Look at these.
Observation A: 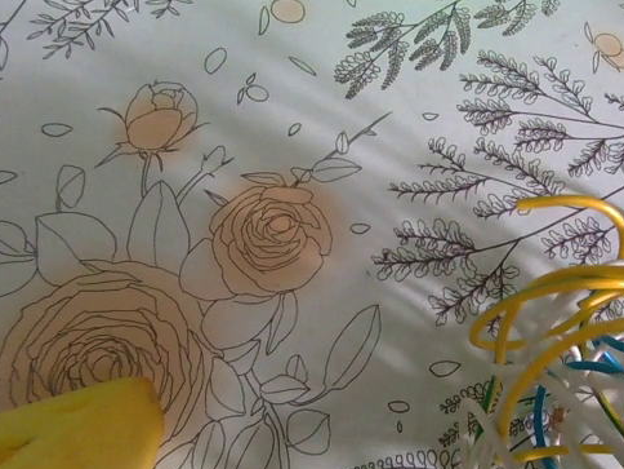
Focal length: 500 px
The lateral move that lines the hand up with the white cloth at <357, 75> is 1 cm left.
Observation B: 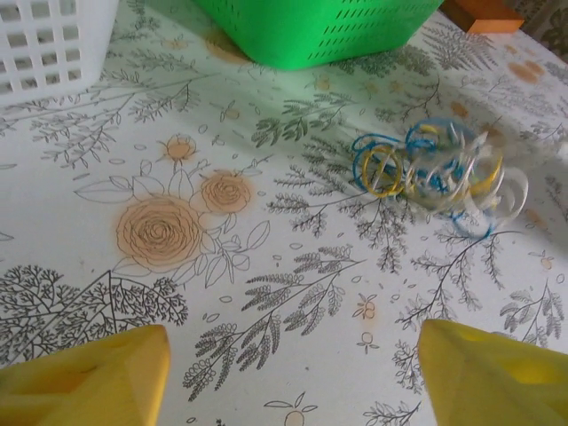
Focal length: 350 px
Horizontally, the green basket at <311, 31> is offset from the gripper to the right.
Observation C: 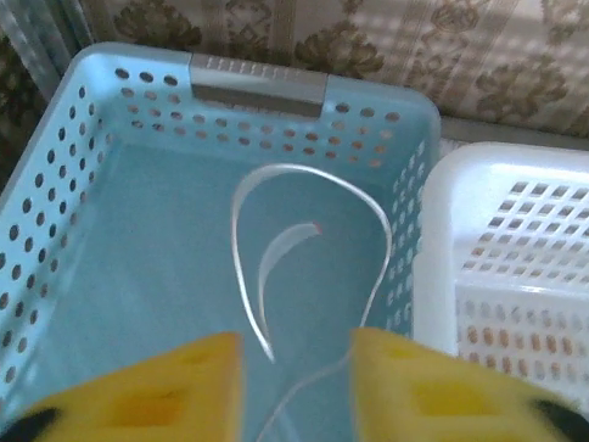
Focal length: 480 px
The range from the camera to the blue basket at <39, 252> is 25 cm.
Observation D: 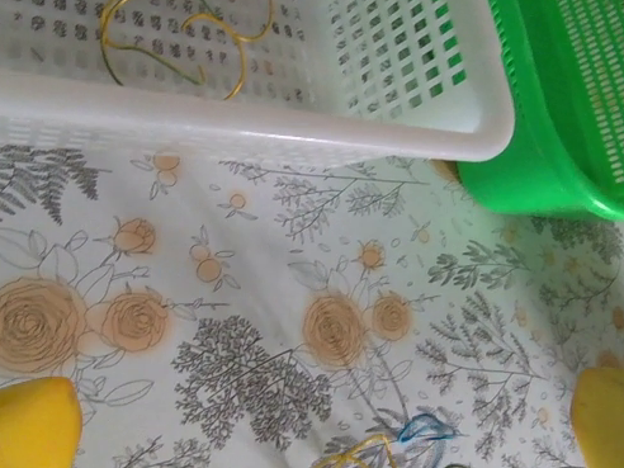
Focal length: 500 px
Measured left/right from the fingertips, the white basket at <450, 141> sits 5 cm right.
